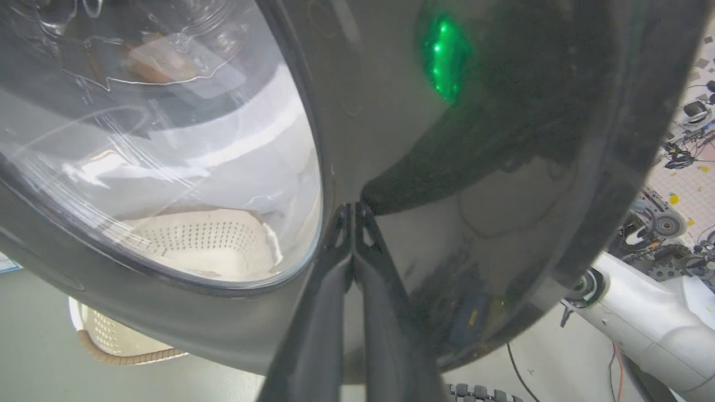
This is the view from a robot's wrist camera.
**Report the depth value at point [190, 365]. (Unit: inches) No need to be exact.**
Around 19 in.

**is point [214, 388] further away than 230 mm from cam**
Yes

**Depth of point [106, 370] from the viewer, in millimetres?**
Estimated at 419 mm.

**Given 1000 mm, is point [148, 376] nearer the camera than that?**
Yes

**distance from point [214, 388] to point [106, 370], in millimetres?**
Straight line: 174 mm.

